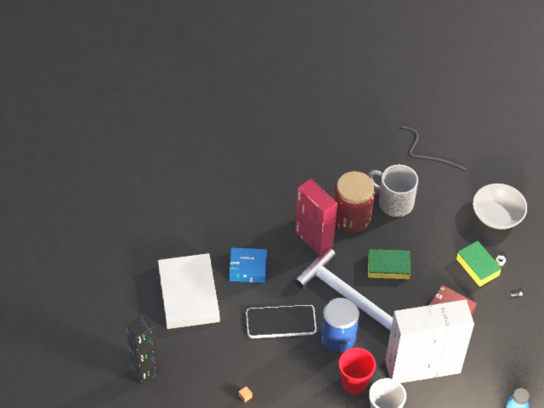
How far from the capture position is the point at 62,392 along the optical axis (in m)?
2.784

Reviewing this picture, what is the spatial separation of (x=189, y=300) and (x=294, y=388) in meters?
0.298

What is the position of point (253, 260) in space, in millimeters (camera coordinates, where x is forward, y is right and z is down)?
(2943, -40, 124)

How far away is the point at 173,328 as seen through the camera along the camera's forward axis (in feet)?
9.435

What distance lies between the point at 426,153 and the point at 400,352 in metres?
0.632

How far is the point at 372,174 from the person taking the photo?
303.7 centimetres

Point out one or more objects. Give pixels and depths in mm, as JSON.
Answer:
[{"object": "box", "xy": [428, 341], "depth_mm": 2680}]

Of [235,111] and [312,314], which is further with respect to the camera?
[235,111]

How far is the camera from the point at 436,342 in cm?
268.9

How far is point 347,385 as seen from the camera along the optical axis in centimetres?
276.6

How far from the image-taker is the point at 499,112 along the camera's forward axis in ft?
10.607

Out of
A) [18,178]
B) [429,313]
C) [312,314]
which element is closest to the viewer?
[429,313]

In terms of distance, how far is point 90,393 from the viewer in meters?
2.783

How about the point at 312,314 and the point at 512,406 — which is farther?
the point at 312,314

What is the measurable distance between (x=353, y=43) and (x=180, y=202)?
2.103 ft

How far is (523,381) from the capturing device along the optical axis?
9.242ft

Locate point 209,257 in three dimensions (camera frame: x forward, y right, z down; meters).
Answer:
(2.946, -0.137, 0.119)

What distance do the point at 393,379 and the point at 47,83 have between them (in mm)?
1139
